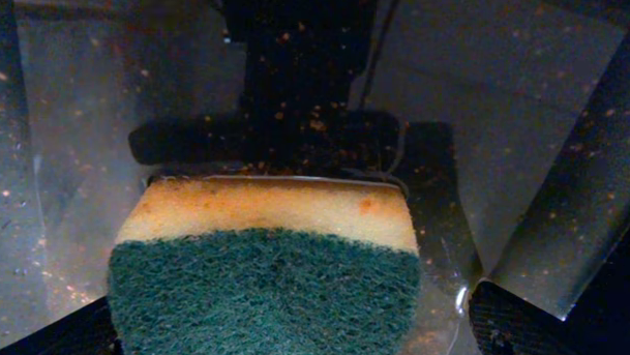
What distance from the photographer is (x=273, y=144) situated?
76 millimetres

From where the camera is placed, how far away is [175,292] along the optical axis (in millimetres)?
62

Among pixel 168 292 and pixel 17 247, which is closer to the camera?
pixel 168 292

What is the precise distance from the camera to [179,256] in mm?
60

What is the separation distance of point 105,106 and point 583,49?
0.102 metres

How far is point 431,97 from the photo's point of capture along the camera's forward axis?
0.074 meters

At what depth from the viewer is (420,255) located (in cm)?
9.0

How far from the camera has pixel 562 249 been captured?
0.093 meters

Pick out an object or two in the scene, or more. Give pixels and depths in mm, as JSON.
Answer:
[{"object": "green-and-yellow sponge", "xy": [268, 273], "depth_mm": 61}]

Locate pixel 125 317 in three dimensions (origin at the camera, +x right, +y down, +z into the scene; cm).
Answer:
(-3.7, 2.7, 6.4)

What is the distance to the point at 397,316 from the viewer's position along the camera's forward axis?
0.210ft

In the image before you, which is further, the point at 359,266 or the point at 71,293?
the point at 71,293

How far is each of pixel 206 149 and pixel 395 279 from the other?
4.8 centimetres

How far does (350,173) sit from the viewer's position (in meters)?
0.080

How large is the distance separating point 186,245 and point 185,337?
0.77 inches

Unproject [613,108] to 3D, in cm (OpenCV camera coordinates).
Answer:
(6.9, -1.6, 7.7)

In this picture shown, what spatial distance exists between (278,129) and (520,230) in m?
0.069
